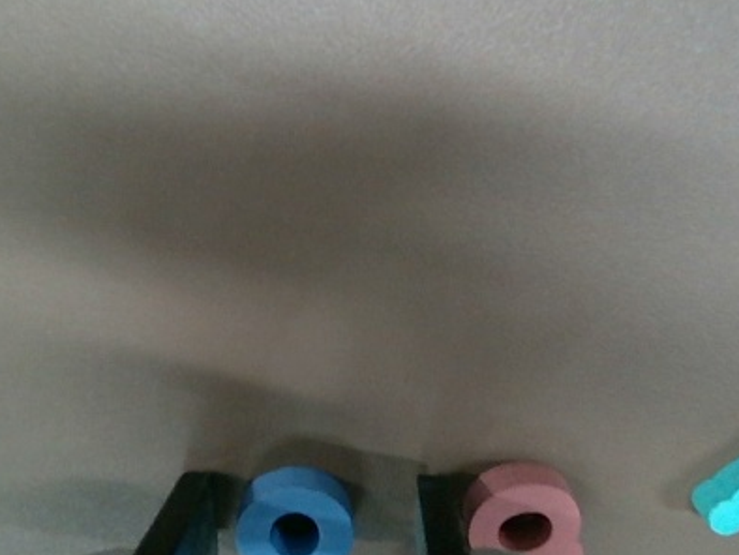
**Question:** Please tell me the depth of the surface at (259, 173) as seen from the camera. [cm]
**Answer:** 13.1 cm

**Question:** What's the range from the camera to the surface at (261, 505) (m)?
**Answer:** 0.147 m

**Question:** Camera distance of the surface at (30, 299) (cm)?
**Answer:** 13.7 cm

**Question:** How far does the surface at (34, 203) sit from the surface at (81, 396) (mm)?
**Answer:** 40 mm

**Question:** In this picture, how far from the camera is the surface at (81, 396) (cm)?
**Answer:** 14.5 cm

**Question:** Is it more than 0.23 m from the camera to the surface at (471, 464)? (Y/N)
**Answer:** N

